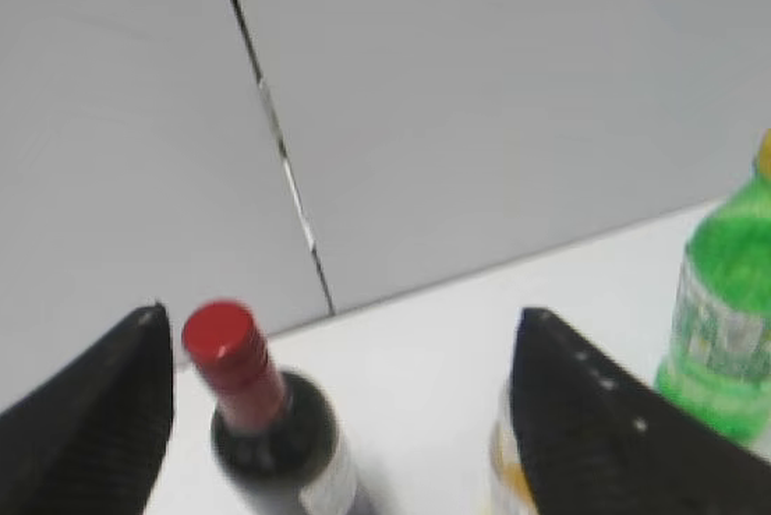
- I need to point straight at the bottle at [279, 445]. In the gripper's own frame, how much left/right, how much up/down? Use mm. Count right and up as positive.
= [-24, -148]
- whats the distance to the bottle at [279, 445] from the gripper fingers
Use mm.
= 208
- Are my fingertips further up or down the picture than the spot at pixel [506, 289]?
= down
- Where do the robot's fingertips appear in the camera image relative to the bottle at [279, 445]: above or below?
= above
